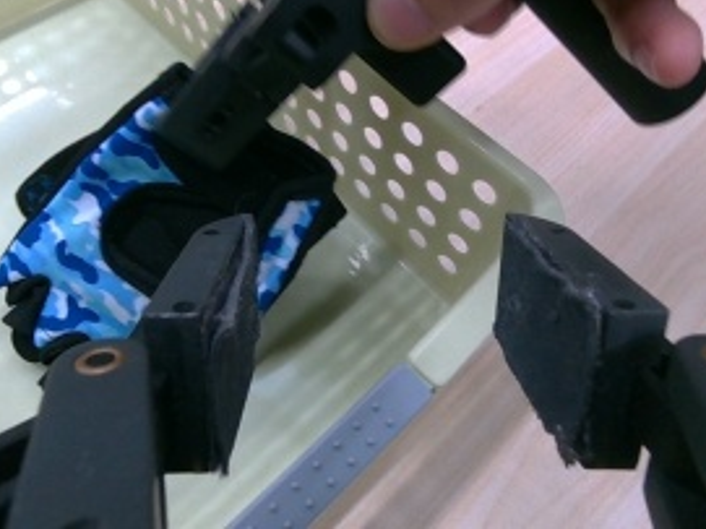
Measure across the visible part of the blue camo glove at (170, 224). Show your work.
Actual size ≈ 12.3 cm
Opposite edges: (14, 342), (287, 137)
Size in the image = sqrt((287 - 14)^2 + (342 - 137)^2) = 341 px
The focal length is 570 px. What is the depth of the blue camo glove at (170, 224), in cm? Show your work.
Depth = focal length * actual size / size in the image = 570 * 12.3 / 341 = 20.6 cm
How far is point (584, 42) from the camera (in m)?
0.143
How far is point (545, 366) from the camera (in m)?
0.085
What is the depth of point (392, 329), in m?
0.220
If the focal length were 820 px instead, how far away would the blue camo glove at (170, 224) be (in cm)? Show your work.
Depth = focal length * actual size / size in the image = 820 * 12.3 / 341 = 29.6 cm
